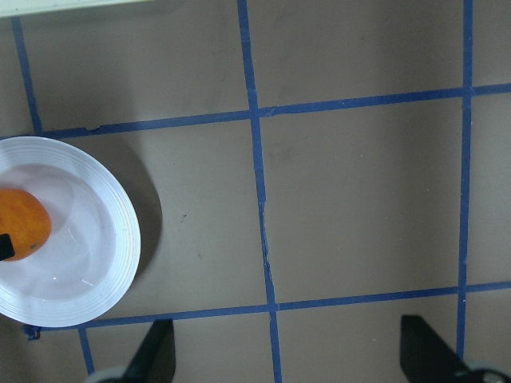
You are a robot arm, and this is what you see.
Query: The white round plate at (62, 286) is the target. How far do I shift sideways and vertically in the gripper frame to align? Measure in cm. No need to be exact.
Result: 24 centimeters to the left and 8 centimeters down.
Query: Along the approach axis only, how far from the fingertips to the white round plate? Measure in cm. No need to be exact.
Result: 27 centimeters.
